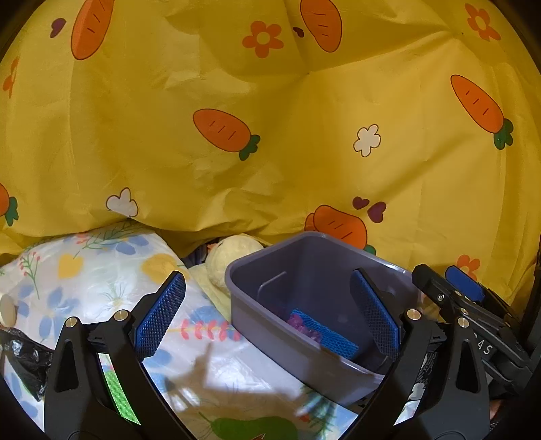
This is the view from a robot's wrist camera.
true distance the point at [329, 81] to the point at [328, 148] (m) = 0.162
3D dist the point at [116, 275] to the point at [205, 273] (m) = 0.188
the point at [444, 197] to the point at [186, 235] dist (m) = 0.562
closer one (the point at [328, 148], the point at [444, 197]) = point at [444, 197]
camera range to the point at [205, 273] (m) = 0.397
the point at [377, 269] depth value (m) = 0.318
